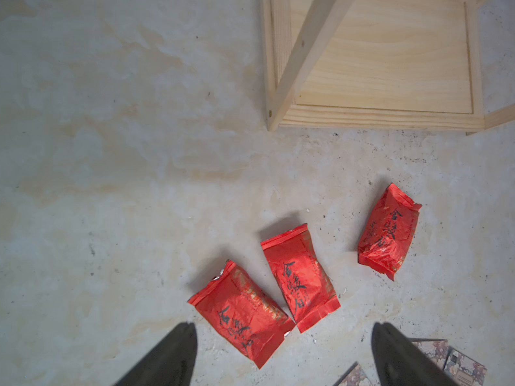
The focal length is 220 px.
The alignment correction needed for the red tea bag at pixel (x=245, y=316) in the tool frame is 1 inch to the left and 4 inches down.
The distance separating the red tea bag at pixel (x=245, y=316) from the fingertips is 5 inches.
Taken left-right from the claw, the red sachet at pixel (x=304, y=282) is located 1 inch to the right.
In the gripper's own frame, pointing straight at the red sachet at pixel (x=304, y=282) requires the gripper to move down.
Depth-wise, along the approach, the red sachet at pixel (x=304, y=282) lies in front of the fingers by 4 inches.
